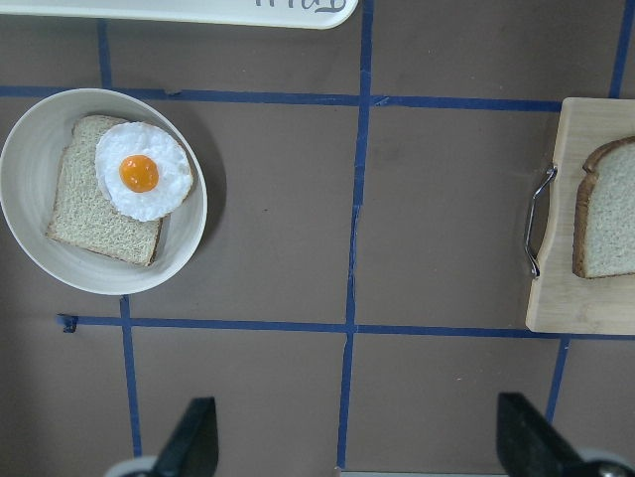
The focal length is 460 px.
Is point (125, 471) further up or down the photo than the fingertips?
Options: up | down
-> down
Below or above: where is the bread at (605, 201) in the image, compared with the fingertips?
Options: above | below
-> above
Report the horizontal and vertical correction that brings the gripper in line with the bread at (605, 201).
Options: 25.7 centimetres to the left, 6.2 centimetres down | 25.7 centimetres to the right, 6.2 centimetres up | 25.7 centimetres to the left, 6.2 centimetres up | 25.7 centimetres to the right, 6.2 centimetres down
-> 25.7 centimetres to the right, 6.2 centimetres up
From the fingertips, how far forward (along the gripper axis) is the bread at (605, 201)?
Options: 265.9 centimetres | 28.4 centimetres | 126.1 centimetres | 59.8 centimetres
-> 28.4 centimetres
